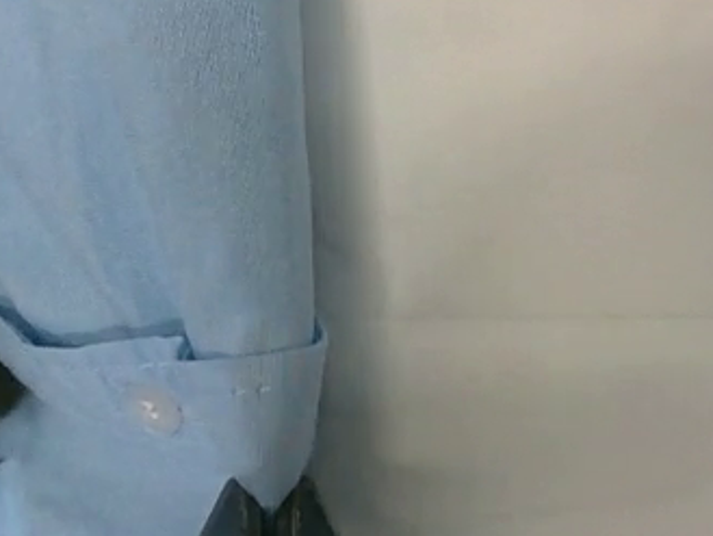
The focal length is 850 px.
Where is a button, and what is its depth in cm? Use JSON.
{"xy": [157, 411], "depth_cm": 16.8}
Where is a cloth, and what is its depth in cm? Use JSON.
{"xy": [42, 59], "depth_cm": 15.9}
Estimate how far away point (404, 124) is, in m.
0.128
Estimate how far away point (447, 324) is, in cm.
13.6
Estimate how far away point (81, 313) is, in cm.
17.8
